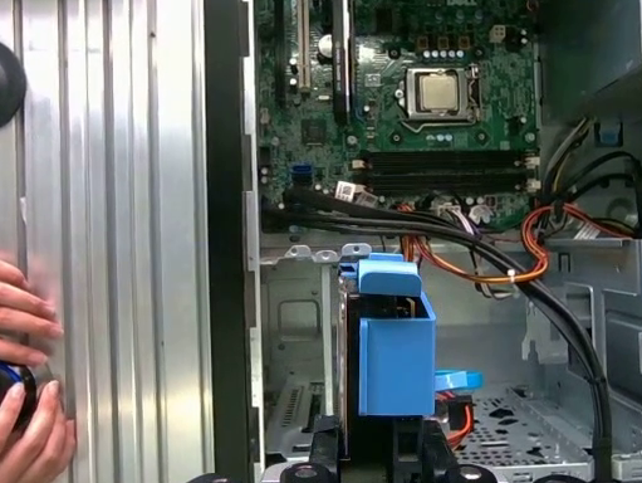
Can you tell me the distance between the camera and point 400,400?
0.128 meters

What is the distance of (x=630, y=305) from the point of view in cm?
29.2

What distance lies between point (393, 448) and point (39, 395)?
409 millimetres

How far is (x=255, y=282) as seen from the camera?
281 millimetres

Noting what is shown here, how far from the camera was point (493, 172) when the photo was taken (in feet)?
1.382

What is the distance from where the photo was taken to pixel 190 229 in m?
0.449

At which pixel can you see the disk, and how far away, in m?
[397,357], 0.128 m

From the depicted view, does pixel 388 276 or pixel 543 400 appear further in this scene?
pixel 543 400

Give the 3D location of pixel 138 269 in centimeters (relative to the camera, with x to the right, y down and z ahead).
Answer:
(-16.1, 2.5, 45.1)

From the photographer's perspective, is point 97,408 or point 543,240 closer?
point 543,240

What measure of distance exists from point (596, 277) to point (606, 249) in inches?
0.97

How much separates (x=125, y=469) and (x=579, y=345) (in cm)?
39.4

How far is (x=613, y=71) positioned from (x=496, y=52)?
12.8 cm

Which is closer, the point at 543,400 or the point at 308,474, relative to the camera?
the point at 308,474

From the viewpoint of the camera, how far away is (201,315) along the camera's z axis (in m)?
0.447

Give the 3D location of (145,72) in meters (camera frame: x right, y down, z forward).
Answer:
(-0.157, -0.152, 0.452)

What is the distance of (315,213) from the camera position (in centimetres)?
37.1

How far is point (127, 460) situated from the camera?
452 mm
